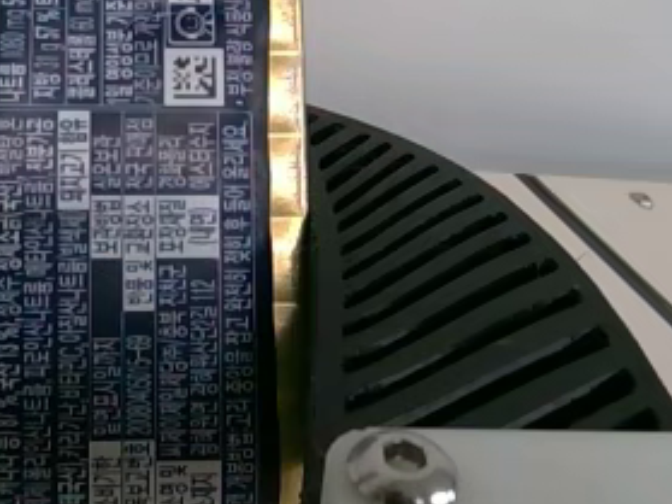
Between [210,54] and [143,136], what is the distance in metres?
0.012

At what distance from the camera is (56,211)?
97mm

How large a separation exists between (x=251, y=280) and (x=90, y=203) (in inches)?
0.76

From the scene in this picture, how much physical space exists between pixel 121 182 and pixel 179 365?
0.020 m

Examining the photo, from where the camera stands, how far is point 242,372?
0.103 metres

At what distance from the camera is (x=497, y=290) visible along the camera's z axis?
0.100 m

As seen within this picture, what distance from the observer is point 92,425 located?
9.9 centimetres

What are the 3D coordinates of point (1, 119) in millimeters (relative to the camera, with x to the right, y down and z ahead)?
(-35, -14, 95)

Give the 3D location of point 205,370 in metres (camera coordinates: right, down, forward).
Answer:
(-0.014, 0.013, 0.102)

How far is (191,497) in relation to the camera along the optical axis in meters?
0.103

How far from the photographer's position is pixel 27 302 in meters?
0.097

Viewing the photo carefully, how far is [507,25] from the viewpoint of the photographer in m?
0.494

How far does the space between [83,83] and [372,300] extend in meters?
0.038

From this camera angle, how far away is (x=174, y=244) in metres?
0.101

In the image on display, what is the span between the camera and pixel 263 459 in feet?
0.343

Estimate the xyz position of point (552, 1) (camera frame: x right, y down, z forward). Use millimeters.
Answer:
(111, -130, 498)
